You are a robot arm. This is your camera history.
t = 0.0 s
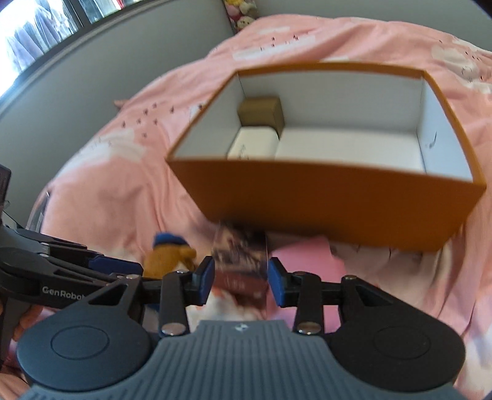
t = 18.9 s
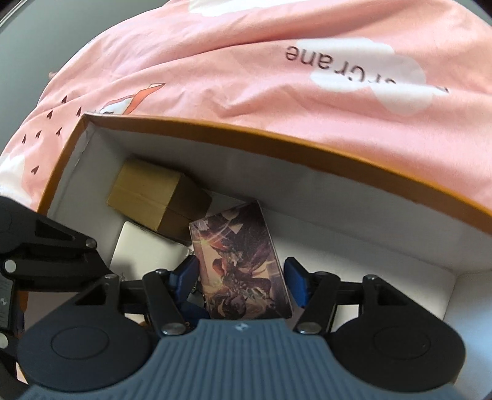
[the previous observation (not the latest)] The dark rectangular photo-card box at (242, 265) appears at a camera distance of 207 millimetres.
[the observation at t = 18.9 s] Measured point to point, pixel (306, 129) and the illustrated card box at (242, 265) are 125 millimetres apart.
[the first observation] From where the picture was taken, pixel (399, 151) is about 276 millimetres away.
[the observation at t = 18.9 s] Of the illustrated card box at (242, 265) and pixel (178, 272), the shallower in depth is pixel (178, 272).
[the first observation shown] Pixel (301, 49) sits 417 millimetres from the camera.
